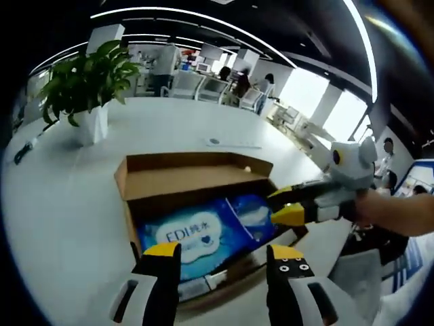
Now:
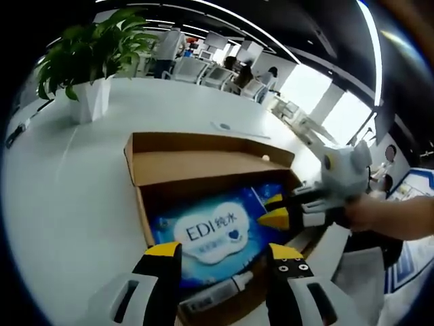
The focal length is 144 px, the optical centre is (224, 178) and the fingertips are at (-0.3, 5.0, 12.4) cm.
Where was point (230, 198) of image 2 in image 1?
[206, 208]
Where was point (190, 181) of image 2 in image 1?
[173, 194]
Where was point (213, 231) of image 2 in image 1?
[188, 236]
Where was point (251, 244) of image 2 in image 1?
[223, 248]
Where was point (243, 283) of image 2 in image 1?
[215, 283]
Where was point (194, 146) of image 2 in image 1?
[181, 163]
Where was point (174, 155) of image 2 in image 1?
[161, 173]
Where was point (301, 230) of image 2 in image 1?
[285, 231]
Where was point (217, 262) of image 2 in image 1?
[190, 262]
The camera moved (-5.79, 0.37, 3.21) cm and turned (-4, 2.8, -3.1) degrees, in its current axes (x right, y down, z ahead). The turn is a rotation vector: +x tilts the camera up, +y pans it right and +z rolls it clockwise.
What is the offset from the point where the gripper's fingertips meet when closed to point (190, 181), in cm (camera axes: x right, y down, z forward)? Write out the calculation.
Same point in image 1: (173, 194)
Lens distortion: too large to triangulate
Depth by eye ~ 16.5 cm
Right of the camera = (x - centre x) * depth / focal length = (190 - 224) * 16.5 / 144 = -3.9 cm
Down from the camera = (y - centre y) * depth / focal length = (181 - 178) * 16.5 / 144 = 0.3 cm
From the fingertips = (right, down, depth) - fingertips = (-3.9, 0.3, 16.5) - (-0.3, 5.0, 12.4) = (-3.6, -4.7, 4.1) cm
Would closing now pinch that exact spot? no
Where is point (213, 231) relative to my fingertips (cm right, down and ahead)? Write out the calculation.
Same point in image 1: (188, 236)
Lens distortion: too large to triangulate
Depth by eye ~ 18.2 cm
Right of the camera ~ -1.4 cm
Down from the camera ~ 7.0 cm
From the fingertips = (right, down, depth) - fingertips = (-1.4, 7.0, 18.2) - (-0.3, 5.0, 12.4) = (-1.1, 2.0, 5.8) cm
Would closing now pinch that exact spot? no
